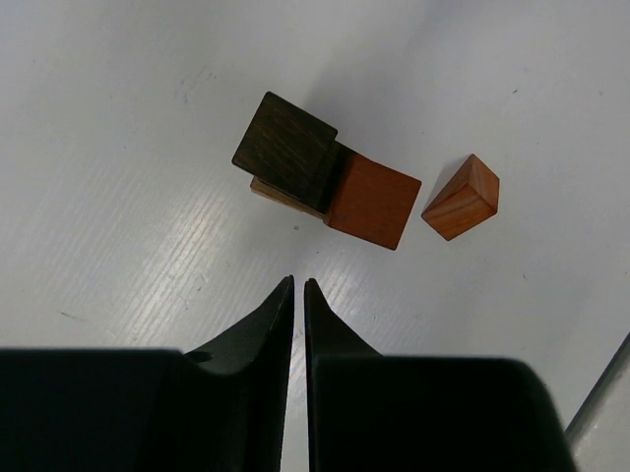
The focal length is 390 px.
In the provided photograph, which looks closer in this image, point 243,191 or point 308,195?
point 308,195

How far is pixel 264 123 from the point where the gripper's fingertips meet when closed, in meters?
0.061

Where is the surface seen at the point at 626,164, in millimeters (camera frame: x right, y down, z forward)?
(239, -56, 291)

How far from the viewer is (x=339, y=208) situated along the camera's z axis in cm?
14.8

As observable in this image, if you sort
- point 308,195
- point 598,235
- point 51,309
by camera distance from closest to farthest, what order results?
1. point 308,195
2. point 51,309
3. point 598,235

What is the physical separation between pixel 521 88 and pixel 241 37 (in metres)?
0.198

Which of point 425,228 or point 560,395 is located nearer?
point 425,228

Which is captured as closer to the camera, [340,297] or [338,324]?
[338,324]

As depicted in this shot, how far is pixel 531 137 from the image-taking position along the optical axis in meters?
0.279

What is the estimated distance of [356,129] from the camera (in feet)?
0.860

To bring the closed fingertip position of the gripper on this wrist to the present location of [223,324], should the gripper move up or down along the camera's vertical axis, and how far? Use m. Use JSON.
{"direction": "down", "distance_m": 0.043}

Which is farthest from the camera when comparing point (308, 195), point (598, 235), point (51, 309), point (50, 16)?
point (598, 235)

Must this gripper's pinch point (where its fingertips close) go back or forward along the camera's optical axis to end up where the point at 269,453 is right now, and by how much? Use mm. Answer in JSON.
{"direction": "back", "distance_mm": 77}

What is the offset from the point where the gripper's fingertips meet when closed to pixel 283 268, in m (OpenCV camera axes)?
(-0.015, 0.004, 0.119)

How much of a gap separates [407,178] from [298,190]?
1.67 inches

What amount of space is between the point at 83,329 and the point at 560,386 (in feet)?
1.199

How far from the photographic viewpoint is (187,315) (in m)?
0.265

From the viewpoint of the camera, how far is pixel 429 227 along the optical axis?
27.8 cm

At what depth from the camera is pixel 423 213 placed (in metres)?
0.274

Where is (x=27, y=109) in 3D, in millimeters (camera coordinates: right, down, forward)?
(-177, -80, 235)

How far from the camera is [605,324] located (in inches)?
12.13

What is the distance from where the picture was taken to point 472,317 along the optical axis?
0.292 metres

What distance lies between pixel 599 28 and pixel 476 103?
0.348 feet

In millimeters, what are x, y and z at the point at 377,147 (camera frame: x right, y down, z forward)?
(44, -63, 265)

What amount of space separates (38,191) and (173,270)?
97 mm

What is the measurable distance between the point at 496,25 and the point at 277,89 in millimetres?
160

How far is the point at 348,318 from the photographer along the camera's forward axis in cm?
28.0
